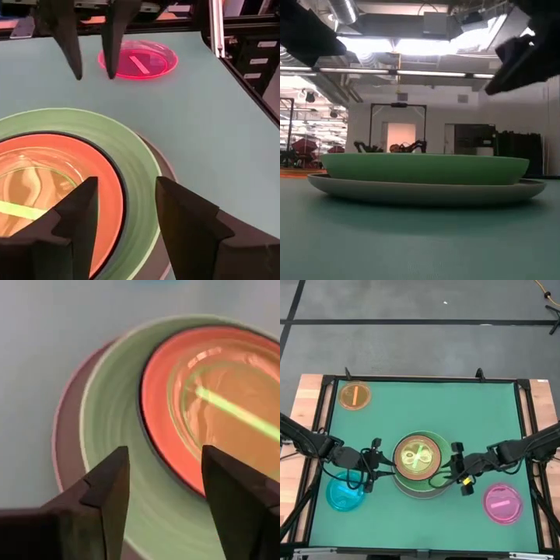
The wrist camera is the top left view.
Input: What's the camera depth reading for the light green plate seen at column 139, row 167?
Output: Around 0.295 m.
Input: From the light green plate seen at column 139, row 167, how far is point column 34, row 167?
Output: Close to 0.120 m.
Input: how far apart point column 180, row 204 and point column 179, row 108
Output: approx 0.341 m
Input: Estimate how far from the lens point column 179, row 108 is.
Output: The depth is 0.412 m.
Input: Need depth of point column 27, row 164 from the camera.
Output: Maybe 0.272 m.
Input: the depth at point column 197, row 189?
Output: 0.304 m.
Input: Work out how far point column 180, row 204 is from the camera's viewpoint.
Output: It's about 0.082 m away.
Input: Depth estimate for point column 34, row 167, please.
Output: Close to 0.272 m.
